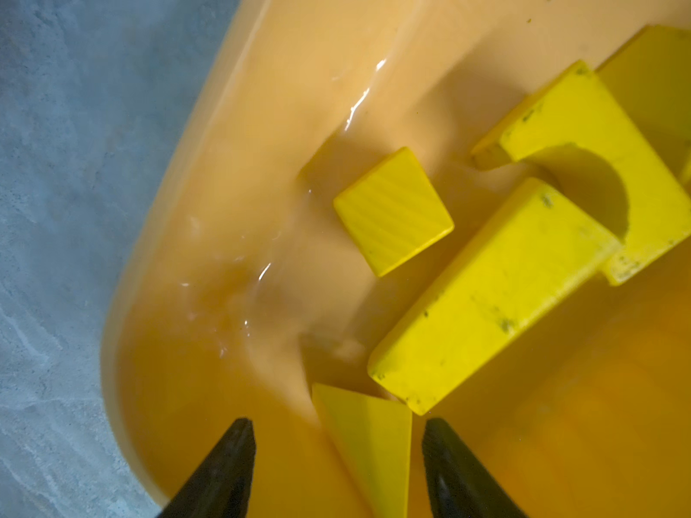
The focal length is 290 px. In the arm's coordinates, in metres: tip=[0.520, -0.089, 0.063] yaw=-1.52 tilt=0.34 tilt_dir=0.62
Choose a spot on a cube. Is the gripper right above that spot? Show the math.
Cube: pixel (393, 210)
Spot straight below the gripper: (356, 358)
Error right in the image ≈ 0.015 m
Error up in the image ≈ 0.065 m
Image right, in the arm's axes = (cos(yaw), sin(yaw)) = (cos(-1.52), sin(-1.52)) = (0.051, -0.999)
Image up, in the arm's axes = (-sin(yaw), cos(yaw)) = (0.999, 0.051)
Move = error right × image right + error up × image up = 0.015 × (0.051, -0.999) + 0.065 × (0.999, 0.051) = (0.066, -0.012) m
New position = tip + move = (0.520, -0.089) + (0.066, -0.012) = (0.586, -0.101) m
Distance to move = √(0.066² + (-0.012)²) = 0.067 m
Lined up (within 0.02 m)? 0.067 ≥ 0.02, so no
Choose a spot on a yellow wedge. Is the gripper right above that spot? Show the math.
Yellow wedge: pixel (370, 453)
Spot straight below the gripper: (356, 358)
Error right in the image ≈ 0.010 m
Error up in the image ≈ -0.023 m
Image right, in the arm's axes = (cos(yaw), sin(yaw)) = (cos(-1.52), sin(-1.52)) = (0.051, -0.999)
Image up, in the arm's axes = (-sin(yaw), cos(yaw)) = (0.999, 0.051)
Move = error right × image right + error up × image up = 0.010 × (0.051, -0.999) + (-0.023) × (0.999, 0.051) = (-0.022, -0.011) m
New position = tip + move = (0.520, -0.089) + (-0.022, -0.011) = (0.498, -0.100) m
Distance to move = √((-0.022)² + (-0.011)²) = 0.025 m
Lined up (within 0.02 m)? 0.025 ≥ 0.02, so no
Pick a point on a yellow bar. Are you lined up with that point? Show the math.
Yellow bar: pixel (489, 291)
Spot straight below the gripper: (356, 358)
Error right in the image ≈ 0.050 m
Error up in the image ≈ 0.040 m
Image right, in the arm's axes = (cos(yaw), sin(yaw)) = (cos(-1.52), sin(-1.52)) = (0.051, -0.999)
Image up, in the arm's axes = (-sin(yaw), cos(yaw)) = (0.999, 0.051)
Move = error right × image right + error up × image up = 0.050 × (0.051, -0.999) + 0.040 × (0.999, 0.051) = (0.043, -0.048) m
New position = tip + move = (0.520, -0.089) + (0.043, -0.048) = (0.563, -0.137) m
Distance to move = √(0.043² + (-0.048)²) = 0.064 m
Lined up (within 0.02 m)? 0.064 ≥ 0.02, so no
